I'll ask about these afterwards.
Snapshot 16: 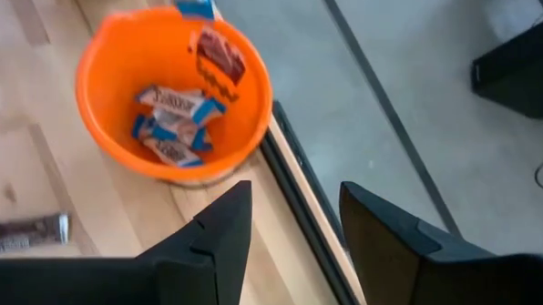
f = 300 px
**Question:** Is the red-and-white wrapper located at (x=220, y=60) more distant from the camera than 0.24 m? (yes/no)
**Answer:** Yes

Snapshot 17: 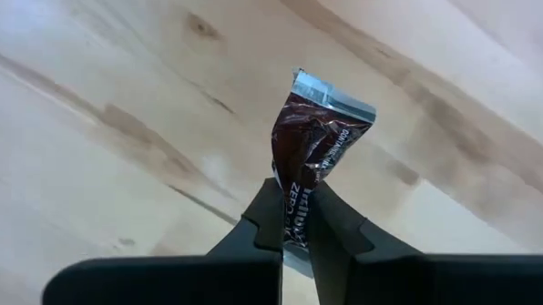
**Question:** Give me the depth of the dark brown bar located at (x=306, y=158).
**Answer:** About 0.092 m

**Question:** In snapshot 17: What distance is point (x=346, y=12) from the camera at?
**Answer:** About 0.162 m

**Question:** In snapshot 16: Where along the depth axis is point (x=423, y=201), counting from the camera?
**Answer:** About 1.561 m

